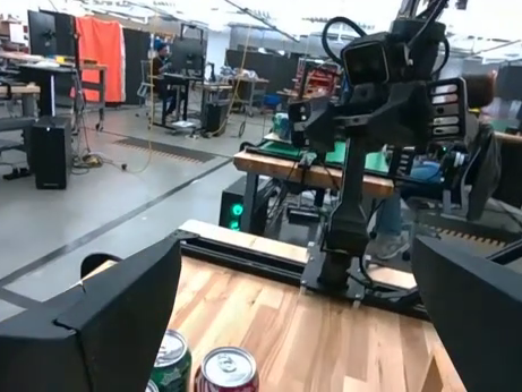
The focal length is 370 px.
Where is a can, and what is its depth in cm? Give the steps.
Pixel: (227, 374)
Endpoints: (197, 369), (256, 369)
Apparent size = 256 − 197 = 59 px
Actual size ≈ 5.9 cm
Distance = focal length × actual size ÷ apparent size = 370 × 5.9 ÷ 59 = 37.0 cm
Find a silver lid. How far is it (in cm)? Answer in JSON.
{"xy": [171, 351], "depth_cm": 37.4}
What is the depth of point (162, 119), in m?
5.775
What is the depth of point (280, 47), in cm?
526.7
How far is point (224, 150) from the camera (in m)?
5.308
